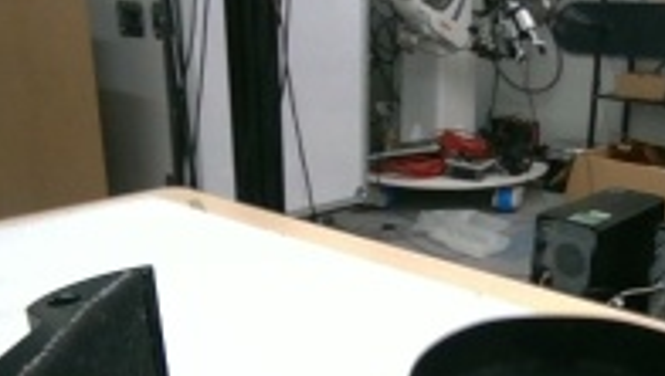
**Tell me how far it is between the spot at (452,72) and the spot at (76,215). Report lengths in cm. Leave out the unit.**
258.9

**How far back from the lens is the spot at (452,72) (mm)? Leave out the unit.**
3136

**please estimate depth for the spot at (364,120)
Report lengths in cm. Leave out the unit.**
272.5

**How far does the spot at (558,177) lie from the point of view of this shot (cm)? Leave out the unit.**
312.8

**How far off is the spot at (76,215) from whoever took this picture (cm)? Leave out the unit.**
70.8

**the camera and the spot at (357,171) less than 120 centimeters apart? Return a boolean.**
False

